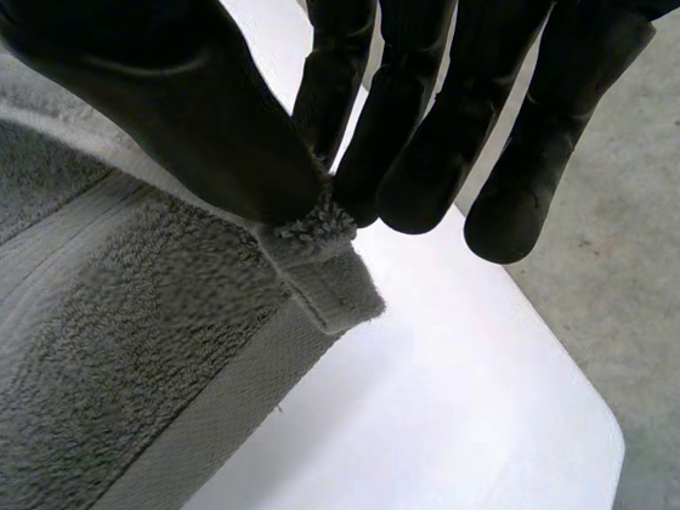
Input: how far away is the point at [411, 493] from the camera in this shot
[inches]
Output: It's roughly 14in from the lens.
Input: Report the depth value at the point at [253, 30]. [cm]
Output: That's 63cm.
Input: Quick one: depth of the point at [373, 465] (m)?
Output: About 0.34m.
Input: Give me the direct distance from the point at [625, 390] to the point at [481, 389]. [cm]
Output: That's roughly 28cm.
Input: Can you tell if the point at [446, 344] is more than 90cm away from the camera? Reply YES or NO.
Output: NO.
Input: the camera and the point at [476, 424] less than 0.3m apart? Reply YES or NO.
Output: NO.
